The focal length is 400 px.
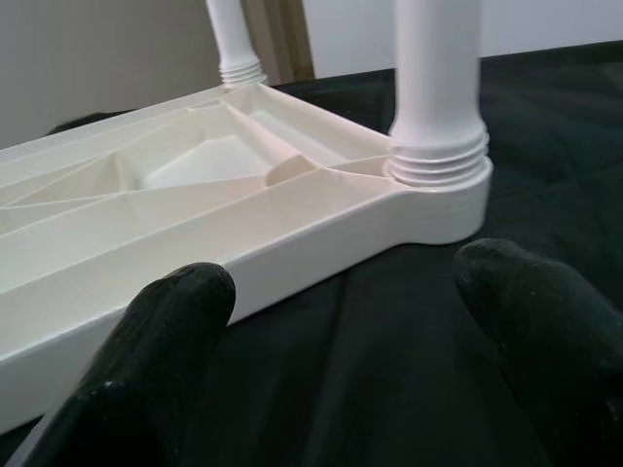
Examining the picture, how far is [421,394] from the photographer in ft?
0.40

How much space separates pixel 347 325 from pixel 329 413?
37mm

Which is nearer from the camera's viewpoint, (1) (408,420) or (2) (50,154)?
(1) (408,420)

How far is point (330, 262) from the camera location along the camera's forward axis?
0.556ft

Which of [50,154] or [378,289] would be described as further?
[50,154]

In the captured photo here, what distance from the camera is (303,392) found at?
0.13 meters

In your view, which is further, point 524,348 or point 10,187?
point 10,187

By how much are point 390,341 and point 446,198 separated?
64mm

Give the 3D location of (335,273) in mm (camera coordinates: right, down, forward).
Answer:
(10, 20, 177)

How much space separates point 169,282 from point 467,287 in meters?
0.07

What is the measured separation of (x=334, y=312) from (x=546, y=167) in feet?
0.49

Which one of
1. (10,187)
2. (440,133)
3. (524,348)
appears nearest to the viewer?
(524,348)

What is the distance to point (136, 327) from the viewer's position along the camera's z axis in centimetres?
6.8

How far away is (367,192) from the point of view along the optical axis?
0.583 feet

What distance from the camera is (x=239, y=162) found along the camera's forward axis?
0.29m

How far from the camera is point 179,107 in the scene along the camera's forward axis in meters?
0.36

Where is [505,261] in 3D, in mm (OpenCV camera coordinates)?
(41, 7, 85)

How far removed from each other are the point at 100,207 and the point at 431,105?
157 mm

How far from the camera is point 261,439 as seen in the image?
0.12m

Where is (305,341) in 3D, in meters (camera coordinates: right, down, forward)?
(-0.003, 0.042, 0.149)

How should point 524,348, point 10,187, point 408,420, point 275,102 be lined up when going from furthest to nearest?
point 275,102 > point 10,187 > point 408,420 > point 524,348

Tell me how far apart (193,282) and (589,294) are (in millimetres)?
74

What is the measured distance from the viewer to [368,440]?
0.11 metres
